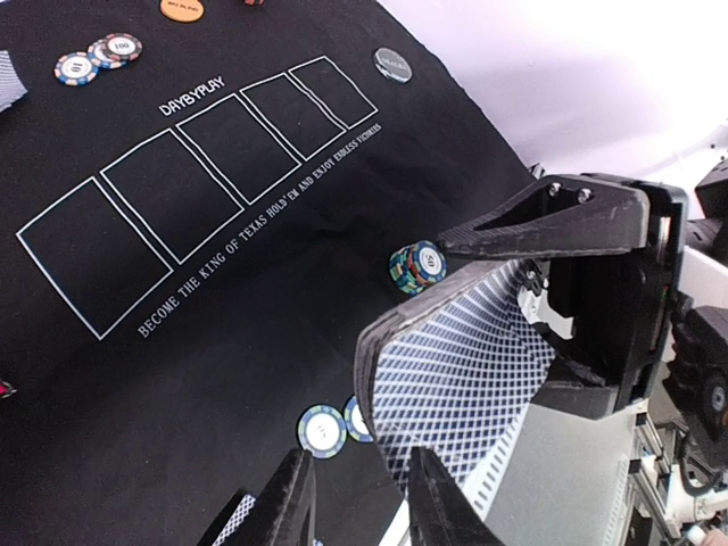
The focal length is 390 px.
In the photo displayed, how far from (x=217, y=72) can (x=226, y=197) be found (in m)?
0.139

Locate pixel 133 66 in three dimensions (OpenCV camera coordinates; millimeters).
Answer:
(-201, -178, 271)

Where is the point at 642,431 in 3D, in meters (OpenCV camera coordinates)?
(0.572, 0.333, 0.598)

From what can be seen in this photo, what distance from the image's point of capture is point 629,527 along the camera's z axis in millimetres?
493

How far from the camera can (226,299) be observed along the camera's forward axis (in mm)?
262

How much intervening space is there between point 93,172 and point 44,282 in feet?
0.290

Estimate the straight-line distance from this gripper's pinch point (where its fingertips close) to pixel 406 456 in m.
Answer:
0.012

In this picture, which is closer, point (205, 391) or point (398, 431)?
point (398, 431)

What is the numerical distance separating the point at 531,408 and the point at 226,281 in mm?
370

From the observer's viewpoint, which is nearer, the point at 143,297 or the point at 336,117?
the point at 143,297

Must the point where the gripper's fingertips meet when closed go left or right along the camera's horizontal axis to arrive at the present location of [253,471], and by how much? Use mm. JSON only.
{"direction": "left", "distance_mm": 72}

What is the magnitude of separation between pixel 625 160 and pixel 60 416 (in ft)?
2.768

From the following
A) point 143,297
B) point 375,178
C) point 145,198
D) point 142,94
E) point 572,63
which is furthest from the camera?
point 572,63

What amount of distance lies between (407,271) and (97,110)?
0.299 m

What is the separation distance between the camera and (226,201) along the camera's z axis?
0.287m

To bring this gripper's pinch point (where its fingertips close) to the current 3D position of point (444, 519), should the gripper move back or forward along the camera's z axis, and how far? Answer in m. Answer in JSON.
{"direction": "back", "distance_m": 0.033}

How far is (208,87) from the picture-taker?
31.0 centimetres

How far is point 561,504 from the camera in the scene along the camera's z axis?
393 millimetres

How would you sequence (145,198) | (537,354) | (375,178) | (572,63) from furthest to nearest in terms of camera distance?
1. (572,63)
2. (375,178)
3. (145,198)
4. (537,354)

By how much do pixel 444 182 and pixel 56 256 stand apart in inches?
15.97

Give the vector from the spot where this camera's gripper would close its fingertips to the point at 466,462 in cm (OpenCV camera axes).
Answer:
(3.2, 0.7, 1.1)

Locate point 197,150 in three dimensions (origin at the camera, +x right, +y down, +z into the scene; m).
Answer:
(-0.132, -0.095, 0.285)

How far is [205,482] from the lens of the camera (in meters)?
0.208

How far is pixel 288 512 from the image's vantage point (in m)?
0.068

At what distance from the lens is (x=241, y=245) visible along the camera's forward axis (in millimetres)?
282

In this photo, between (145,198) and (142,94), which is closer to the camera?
(145,198)

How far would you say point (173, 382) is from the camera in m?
0.221
